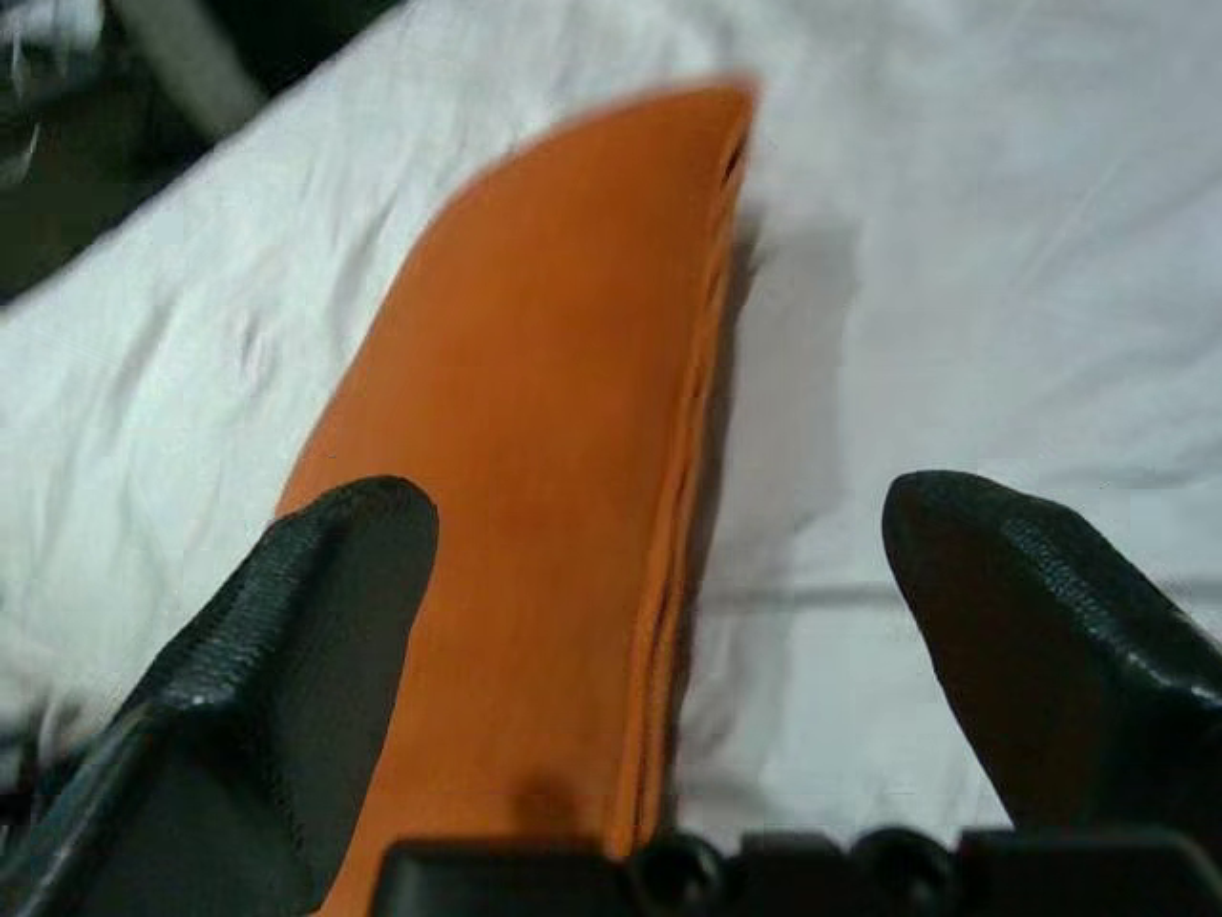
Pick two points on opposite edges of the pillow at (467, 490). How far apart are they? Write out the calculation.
True size ~ 14.7 cm
Opposite edges: (297, 469), (689, 519)
Apparent size = sqrt((689 - 297)**2 + (519 - 469)**2) = 395 px
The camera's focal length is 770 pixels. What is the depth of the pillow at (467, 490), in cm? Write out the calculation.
Depth = focal length * true size / apparent size = 770 * 14.7 / 395 = 28.7 cm
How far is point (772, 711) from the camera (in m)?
0.243
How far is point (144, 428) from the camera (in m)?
0.546
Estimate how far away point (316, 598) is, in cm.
6.9
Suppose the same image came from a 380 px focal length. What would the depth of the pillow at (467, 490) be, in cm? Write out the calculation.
Depth = focal length * true size / apparent size = 380 * 14.7 / 395 = 14.1 cm
